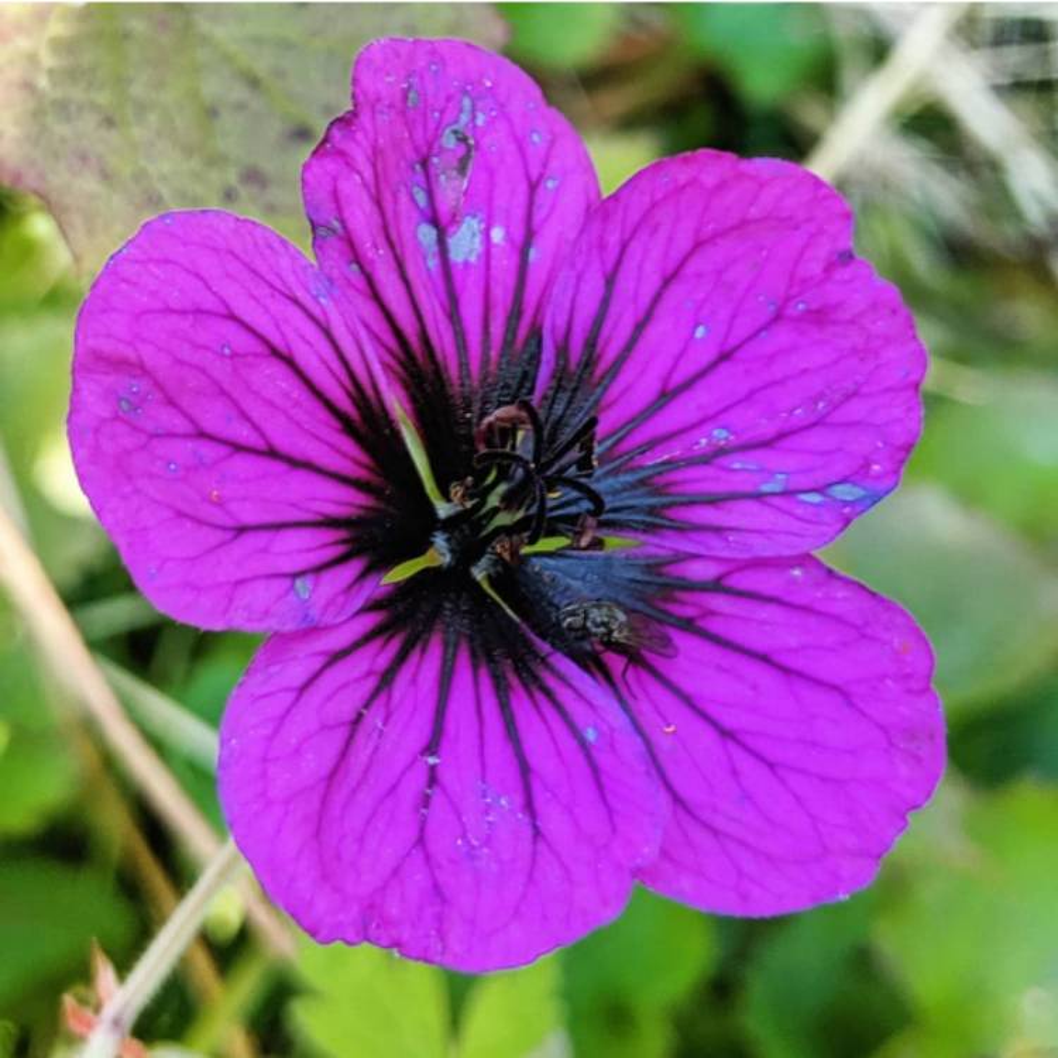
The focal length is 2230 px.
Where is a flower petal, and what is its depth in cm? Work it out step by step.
Location: (432, 792)
Edges: (225, 732), (652, 855)
Span in pixels = √((652 − 225)² + (855 − 732)²) = 444 px
True span ≈ 1.7 cm
Distance from the camera = focal length × true span / span in pixels = 2230 × 1.7 / 444 = 8.5 cm
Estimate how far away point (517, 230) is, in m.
0.094
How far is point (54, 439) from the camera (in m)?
0.124
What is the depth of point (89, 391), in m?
0.082
